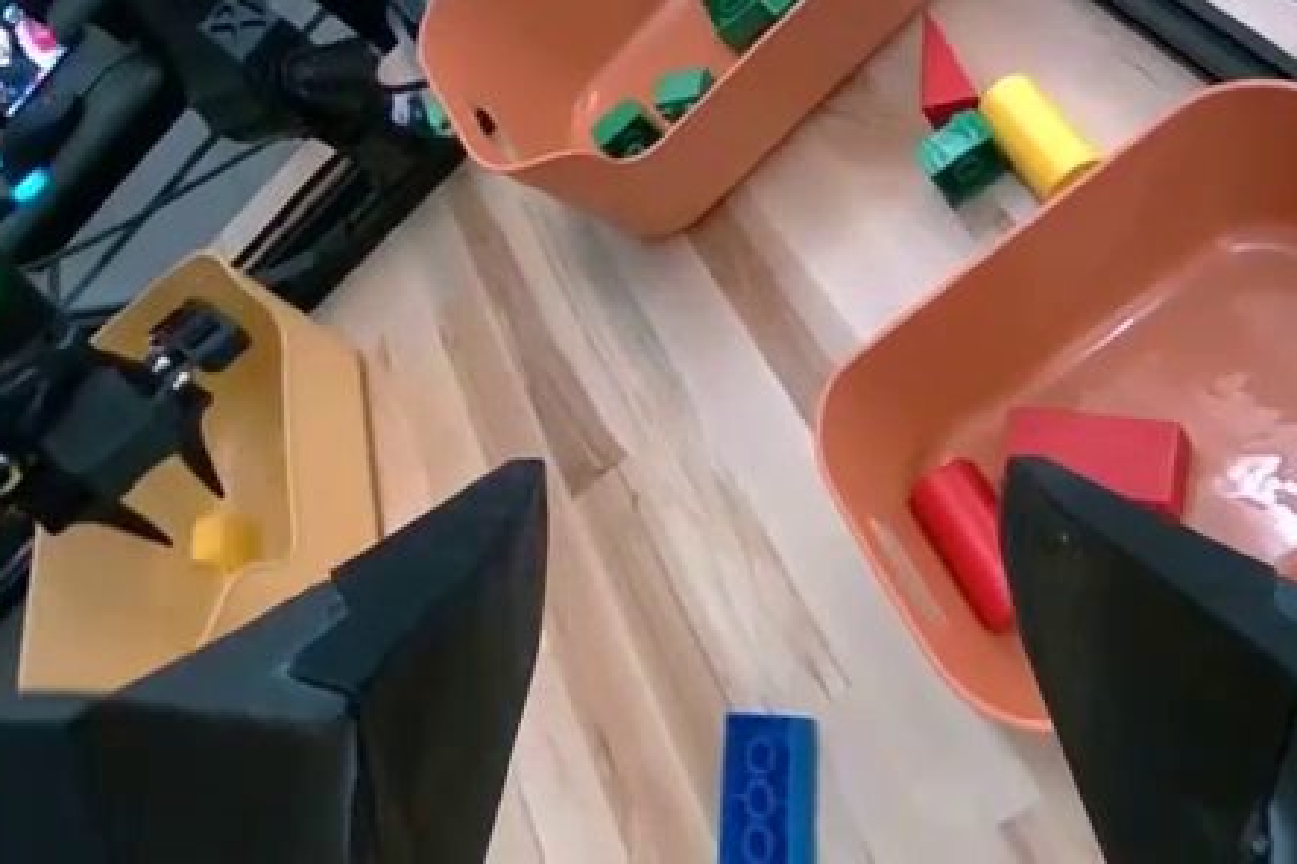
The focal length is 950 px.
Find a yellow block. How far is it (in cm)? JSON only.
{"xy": [1052, 156], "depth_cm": 39.7}
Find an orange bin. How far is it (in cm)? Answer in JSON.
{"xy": [1272, 291], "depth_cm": 35.2}
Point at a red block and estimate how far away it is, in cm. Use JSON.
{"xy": [1128, 452], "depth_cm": 33.5}
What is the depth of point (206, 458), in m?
0.561
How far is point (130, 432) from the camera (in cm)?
46.1
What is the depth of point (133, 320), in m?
0.639
